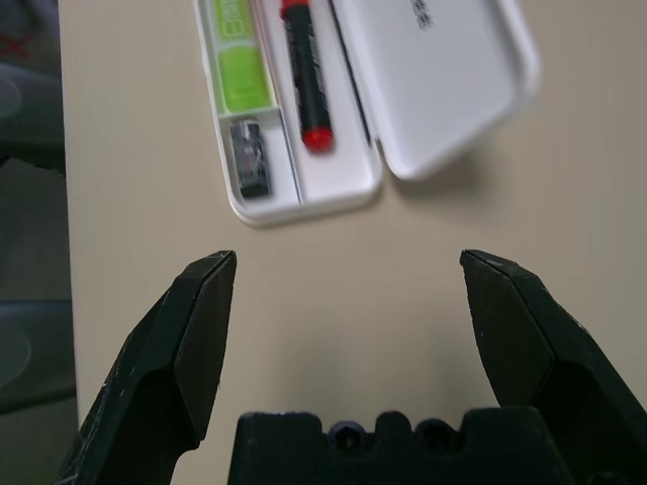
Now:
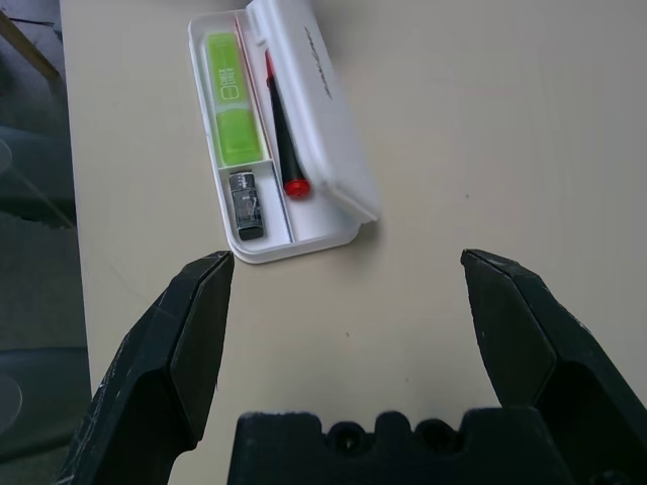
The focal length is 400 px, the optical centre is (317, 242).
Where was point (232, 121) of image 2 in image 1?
[235, 62]
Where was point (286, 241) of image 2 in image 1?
[294, 202]
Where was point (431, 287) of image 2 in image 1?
[455, 257]
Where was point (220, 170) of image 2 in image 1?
[221, 118]
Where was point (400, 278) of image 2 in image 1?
[421, 246]
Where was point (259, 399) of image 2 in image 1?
[259, 374]
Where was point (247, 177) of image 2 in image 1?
[251, 127]
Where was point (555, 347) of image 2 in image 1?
on the gripper
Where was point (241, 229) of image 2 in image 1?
[242, 188]
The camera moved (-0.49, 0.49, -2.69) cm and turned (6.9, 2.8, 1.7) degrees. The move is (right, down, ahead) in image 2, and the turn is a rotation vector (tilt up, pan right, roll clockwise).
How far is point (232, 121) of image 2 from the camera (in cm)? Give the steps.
Match in image 1: (235, 62)
Lens distortion: small
Corrected for the turn = (235, 62) rotated by (-6.9, -2.8, -1.7) degrees = (214, 118)
Disparity in x = 214 - 232 = -18 px
Pixels from centre = 214 - 317 = -103 px
Depth = (focal length * move right - pixels from centre * move ahead) / disparity = (400 * (-0.49) - (-103) * (-2.69)) / (-18) = (-196 - 277.07) / (-18) = -473.07 / (-18) = 26.3 cm
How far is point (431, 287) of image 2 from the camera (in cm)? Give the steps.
Match in image 1: (455, 257)
Lens distortion: small
Corrected for the turn = (455, 257) rotated by (-6.9, -2.8, -1.7) degrees = (436, 301)
Disparity in y = 301 - 287 = 14 px
Pixels from centre = 301 - 242 = 59 px
Depth = (focal length * move down - pixels from centre * move ahead) / disparity = (400 * 0.49 - 59 * (-2.69)) / 14 = (196 - (-158.71)) / 14 = 354.71 / 14 = 25.3 cm
